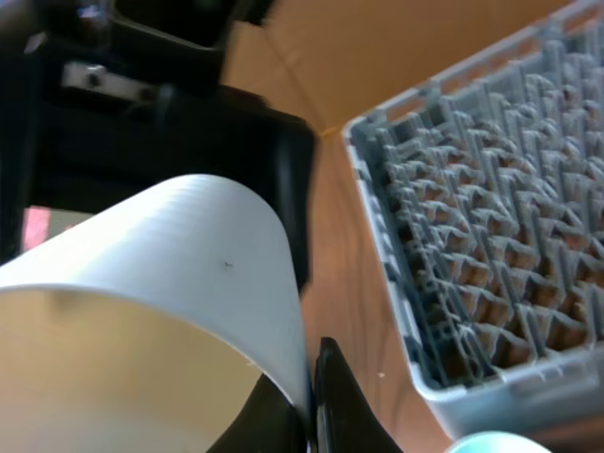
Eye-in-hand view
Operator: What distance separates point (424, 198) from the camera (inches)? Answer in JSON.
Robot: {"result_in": 23.8}
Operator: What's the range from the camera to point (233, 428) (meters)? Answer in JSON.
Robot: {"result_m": 0.061}
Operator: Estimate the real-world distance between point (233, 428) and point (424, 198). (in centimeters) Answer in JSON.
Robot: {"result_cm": 58.1}
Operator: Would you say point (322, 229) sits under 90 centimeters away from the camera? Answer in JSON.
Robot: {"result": true}
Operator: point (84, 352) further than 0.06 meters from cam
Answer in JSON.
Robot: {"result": true}
